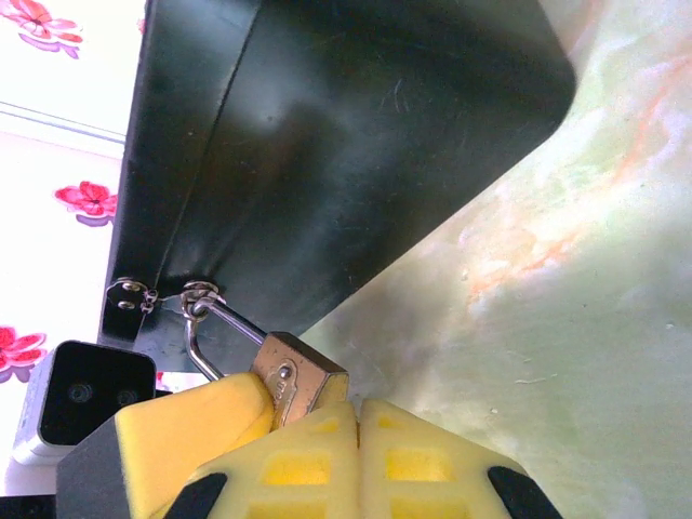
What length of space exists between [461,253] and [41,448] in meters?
0.16

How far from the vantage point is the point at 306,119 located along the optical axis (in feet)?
0.28

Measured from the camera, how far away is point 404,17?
2.89 inches

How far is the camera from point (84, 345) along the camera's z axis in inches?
6.80

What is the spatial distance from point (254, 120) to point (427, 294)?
0.237 feet

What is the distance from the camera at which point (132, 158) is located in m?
0.09

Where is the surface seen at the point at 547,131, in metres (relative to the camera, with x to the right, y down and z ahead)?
(0.046, -0.030, 0.097)

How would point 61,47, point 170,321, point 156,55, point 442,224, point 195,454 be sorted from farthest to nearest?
point 61,47
point 170,321
point 442,224
point 195,454
point 156,55

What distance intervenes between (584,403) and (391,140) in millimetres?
67

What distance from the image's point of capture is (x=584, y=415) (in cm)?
8.1

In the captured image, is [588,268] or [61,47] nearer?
[588,268]

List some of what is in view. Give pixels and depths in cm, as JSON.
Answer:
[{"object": "padlock", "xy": [290, 373], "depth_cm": 10.7}, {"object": "dark tin", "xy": [324, 162], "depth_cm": 9.8}]

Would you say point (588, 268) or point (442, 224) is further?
point (442, 224)

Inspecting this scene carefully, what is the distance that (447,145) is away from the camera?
9.8 cm

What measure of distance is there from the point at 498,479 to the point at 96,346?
0.17 metres

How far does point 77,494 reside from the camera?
0.11 m

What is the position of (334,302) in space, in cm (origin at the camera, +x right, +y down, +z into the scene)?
(-0.6, 1.7, 17.2)

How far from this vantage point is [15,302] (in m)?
0.63
